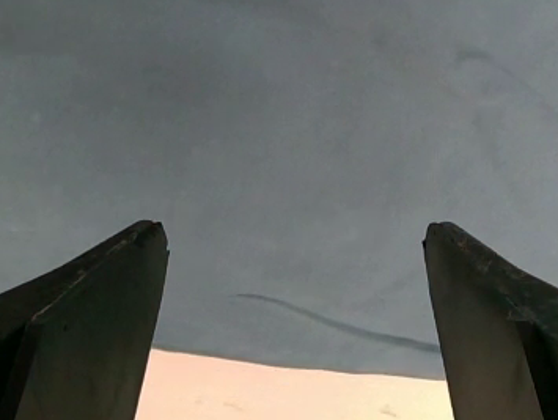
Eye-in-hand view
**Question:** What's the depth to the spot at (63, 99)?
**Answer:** about 194 millimeters

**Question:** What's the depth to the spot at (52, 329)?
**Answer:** about 90 millimeters

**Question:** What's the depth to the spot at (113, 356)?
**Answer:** about 116 millimeters

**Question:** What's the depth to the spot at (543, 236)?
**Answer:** about 266 millimeters

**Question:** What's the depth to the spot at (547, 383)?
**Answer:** about 73 millimeters

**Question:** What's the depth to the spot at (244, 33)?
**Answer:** about 190 millimeters

